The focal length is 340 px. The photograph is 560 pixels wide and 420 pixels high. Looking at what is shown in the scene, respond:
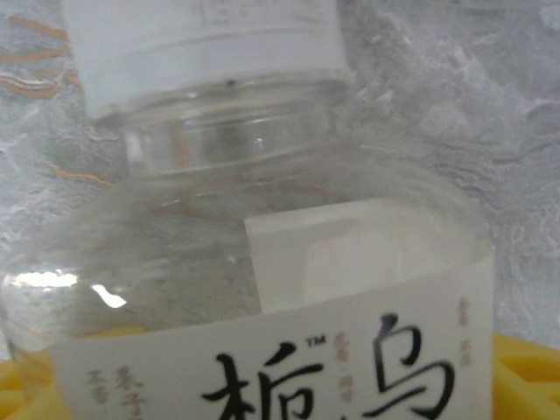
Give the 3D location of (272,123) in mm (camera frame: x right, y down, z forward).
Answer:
(-2, -20, 79)

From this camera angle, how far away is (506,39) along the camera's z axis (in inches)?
3.20

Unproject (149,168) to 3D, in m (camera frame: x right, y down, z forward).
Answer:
(-0.031, -0.010, 0.080)

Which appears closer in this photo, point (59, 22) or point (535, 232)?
point (59, 22)

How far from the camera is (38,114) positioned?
7.6 centimetres

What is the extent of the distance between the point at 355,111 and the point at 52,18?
7.0 cm

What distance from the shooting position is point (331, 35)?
77mm

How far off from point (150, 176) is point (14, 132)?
0.102 feet

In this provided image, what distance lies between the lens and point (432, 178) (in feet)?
0.288

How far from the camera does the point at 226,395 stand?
0.045 metres

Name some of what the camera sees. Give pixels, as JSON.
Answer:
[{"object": "white-capped clear bottle", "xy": [262, 219]}]

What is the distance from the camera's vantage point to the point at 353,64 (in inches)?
3.14

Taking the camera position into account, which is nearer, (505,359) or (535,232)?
(505,359)

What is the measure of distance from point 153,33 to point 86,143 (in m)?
0.029

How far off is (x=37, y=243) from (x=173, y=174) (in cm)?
3.7

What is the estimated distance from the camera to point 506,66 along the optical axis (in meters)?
0.083

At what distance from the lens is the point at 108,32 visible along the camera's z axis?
7.0 centimetres
